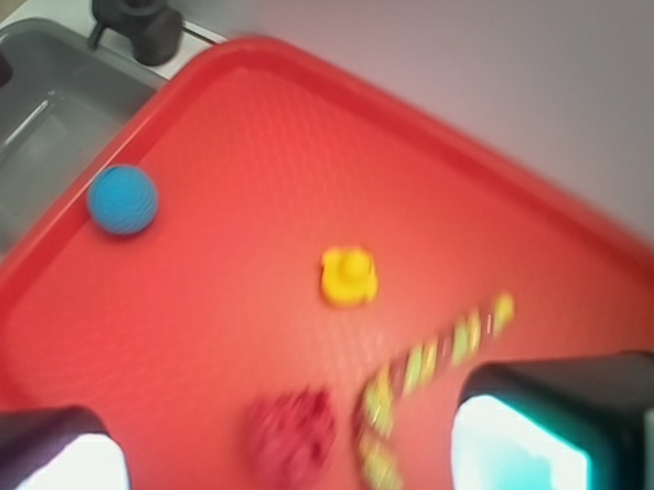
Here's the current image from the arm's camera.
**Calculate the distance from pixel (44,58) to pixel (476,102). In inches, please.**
Approximately 12.6 in

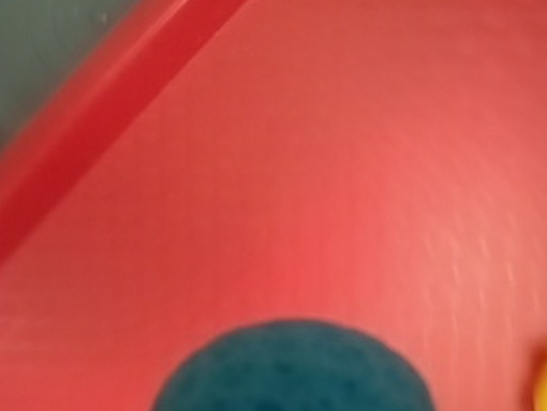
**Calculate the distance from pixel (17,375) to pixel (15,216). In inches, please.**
Approximately 2.0 in

